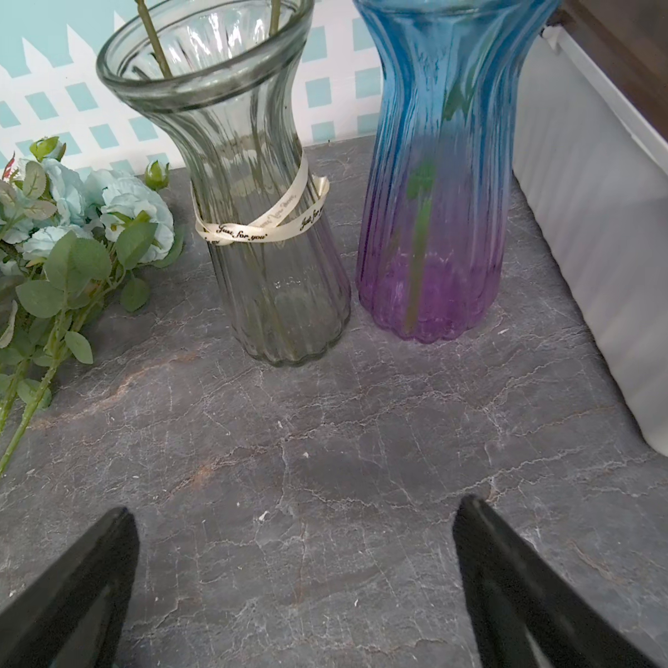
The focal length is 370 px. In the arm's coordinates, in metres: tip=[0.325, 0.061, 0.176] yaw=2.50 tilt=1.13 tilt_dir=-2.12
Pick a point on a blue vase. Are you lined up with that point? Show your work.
Blue vase: at (451, 47)
Where the gripper would land if it went straight down: (346, 593)
Offset right in the picture ~ 0.072 m
Offset up in the picture ~ 0.154 m
Picture right, in the arm's axes = (cos(yaw), sin(yaw)) = (cos(2.50), sin(2.50)) = (-0.801, 0.598)
Picture up, in the arm's axes = (-sin(yaw), cos(yaw)) = (-0.598, -0.801)
Move = offset right * picture right + offset up * picture up = 0.072 * (-0.801, 0.598) + 0.154 * (-0.598, -0.801) = (-0.150, -0.080) m
Goal = tip + move = (0.325, 0.061) + (-0.150, -0.080) = (0.175, -0.019) m
Distance to move = sqrt((-0.150)**2 + (-0.080)**2) = 0.170 m
Lined up (within 0.02 m)? 0.170 >= 0.02, so no
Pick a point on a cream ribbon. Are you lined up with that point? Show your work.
Cream ribbon: at (265, 230)
Where the gripper would land if it went straight down: (346, 593)
Offset right in the picture ~ -0.020 m
Offset up in the picture ~ 0.149 m
Picture right, in the arm's axes = (cos(yaw), sin(yaw)) = (cos(2.50), sin(2.50)) = (-0.801, 0.598)
Picture up, in the arm's axes = (-sin(yaw), cos(yaw)) = (-0.598, -0.801)
Move = offset right * picture right + offset up * picture up = -0.020 * (-0.801, 0.598) + 0.149 * (-0.598, -0.801) = (-0.073, -0.131) m
Goal = tip + move = (0.325, 0.061) + (-0.073, -0.131) = (0.252, -0.070) m
Distance to move = sqrt((-0.073)**2 + (-0.131)**2) = 0.150 m
Lined up (within 0.02 m)? 0.150 >= 0.02, so no
